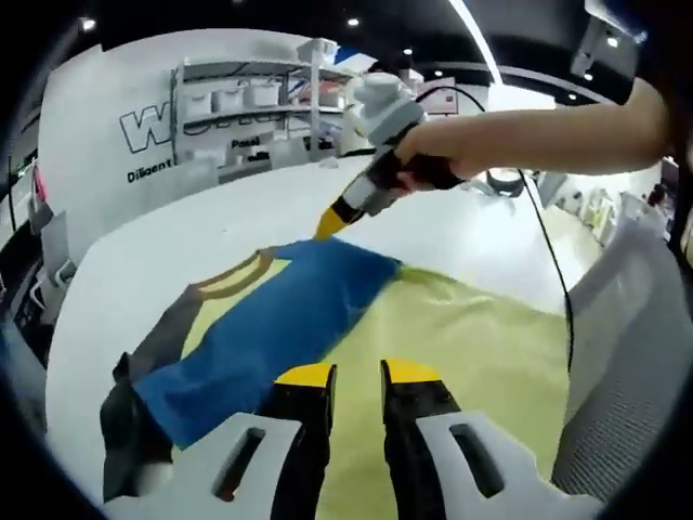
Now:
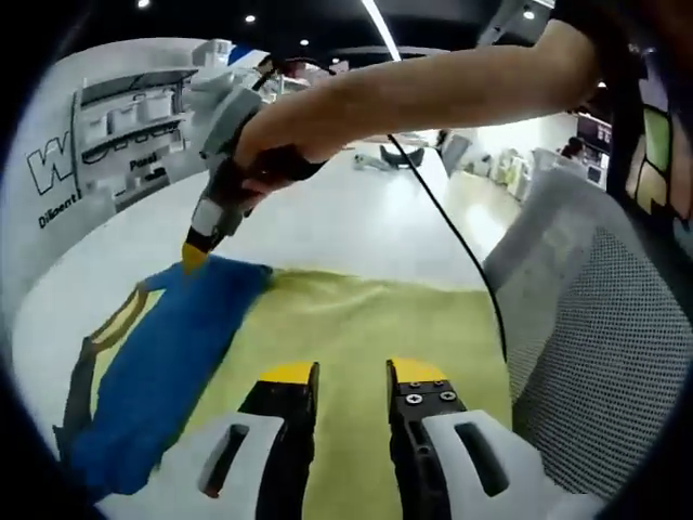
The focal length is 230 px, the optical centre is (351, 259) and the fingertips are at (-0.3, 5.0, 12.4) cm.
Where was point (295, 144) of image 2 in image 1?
[446, 158]
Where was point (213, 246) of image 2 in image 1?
[352, 221]
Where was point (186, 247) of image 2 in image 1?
[328, 214]
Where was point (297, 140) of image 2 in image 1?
[449, 155]
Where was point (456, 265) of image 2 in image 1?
[545, 291]
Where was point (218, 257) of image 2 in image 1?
[345, 241]
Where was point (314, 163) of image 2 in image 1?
[459, 178]
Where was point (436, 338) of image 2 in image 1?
[523, 347]
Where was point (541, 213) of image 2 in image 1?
[616, 262]
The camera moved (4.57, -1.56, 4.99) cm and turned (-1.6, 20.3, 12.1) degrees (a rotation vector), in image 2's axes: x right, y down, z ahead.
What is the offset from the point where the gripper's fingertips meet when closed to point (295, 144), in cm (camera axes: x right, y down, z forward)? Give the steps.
In image 1: (446, 158)
Lens distortion: too large to triangulate
Depth by eye ≈ 14.6 cm
Right of the camera ≈ -4.0 cm
Down from the camera ≈ -8.2 cm
From the fingertips = (right, down, depth) - fingertips = (-4.0, -8.2, 14.6) - (-0.3, 5.0, 12.4) = (-3.7, -13.2, 2.2) cm
Would the fingertips close on that exact spot? no
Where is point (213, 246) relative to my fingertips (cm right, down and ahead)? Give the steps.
In image 1: (352, 221)
Lens distortion: too large to triangulate
Depth by eye ≈ 18.2 cm
Right of the camera ≈ -12.5 cm
Down from the camera ≈ -1.2 cm
From the fingertips = (right, down, depth) - fingertips = (-12.5, -1.2, 18.2) - (-0.3, 5.0, 12.4) = (-12.2, -6.2, 5.8) cm
Would the fingertips close on that exact spot? no
